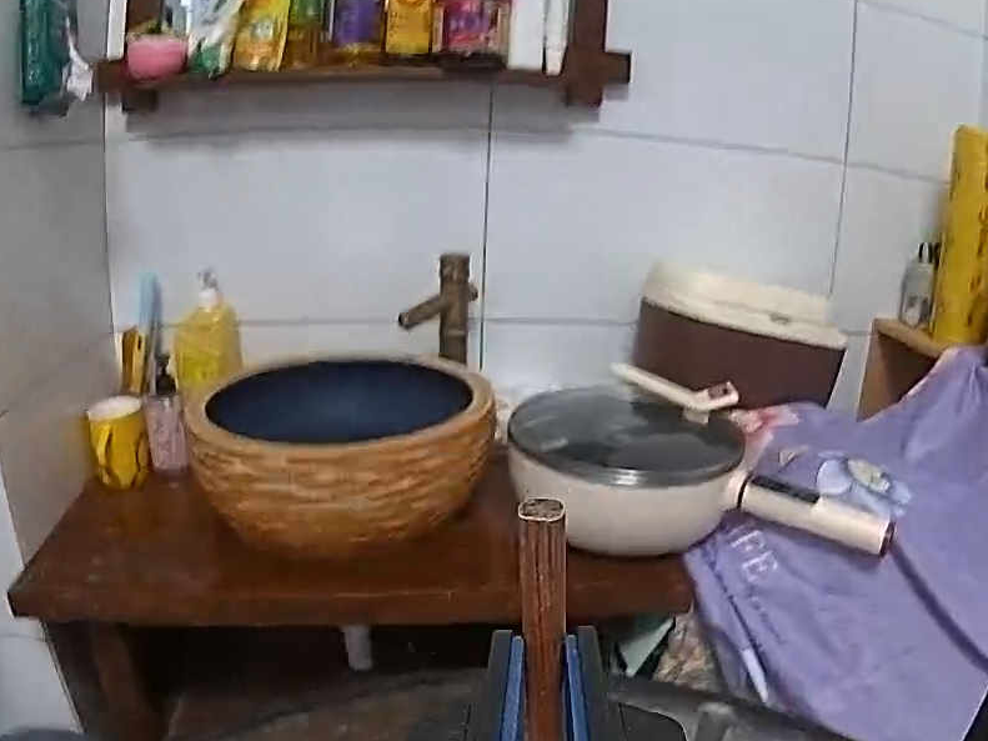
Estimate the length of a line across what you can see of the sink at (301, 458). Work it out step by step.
True span ≈ 34.8 cm
Edges: (190, 462), (493, 453)
Apparent span = √((493 - 190)² + (462 - 453)²) = 303 px
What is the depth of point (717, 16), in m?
1.035
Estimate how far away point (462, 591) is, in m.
0.794
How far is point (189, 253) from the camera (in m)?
1.035
